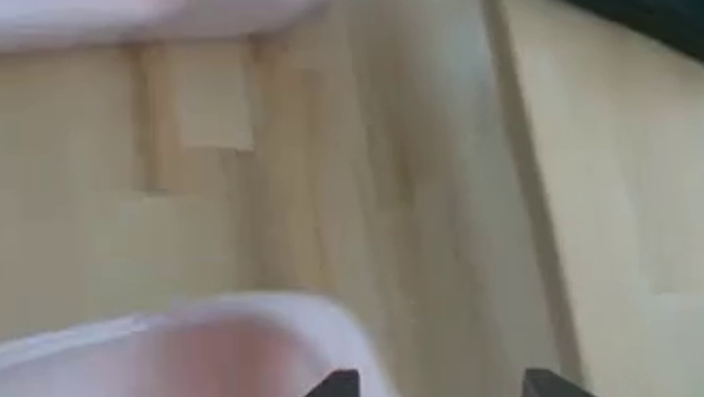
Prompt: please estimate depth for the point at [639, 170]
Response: About 28.9 centimetres from the camera.

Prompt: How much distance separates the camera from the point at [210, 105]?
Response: 36.8 centimetres or so.

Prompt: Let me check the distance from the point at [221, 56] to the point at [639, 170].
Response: Around 22.2 centimetres.

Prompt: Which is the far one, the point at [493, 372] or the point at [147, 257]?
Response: The more distant is the point at [493, 372].

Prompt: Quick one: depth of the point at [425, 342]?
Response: Maybe 38.1 centimetres.

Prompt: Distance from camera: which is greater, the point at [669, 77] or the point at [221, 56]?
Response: That would be the point at [221, 56].

